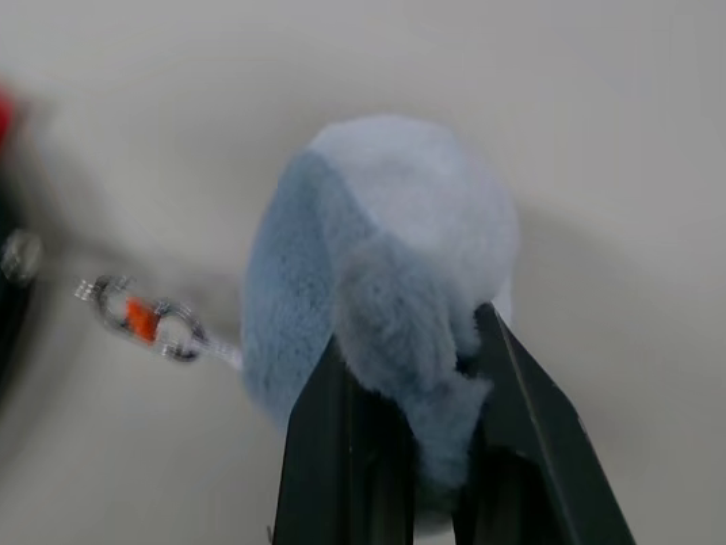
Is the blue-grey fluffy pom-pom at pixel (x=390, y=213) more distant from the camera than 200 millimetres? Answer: No.
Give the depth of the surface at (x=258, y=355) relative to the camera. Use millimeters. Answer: 102
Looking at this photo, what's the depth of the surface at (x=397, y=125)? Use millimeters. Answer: 107
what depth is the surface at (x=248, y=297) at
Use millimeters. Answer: 107
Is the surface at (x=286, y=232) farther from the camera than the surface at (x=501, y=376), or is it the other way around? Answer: surface at (x=286, y=232)
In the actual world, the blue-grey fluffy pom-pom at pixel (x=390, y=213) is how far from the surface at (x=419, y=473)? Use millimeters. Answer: 38
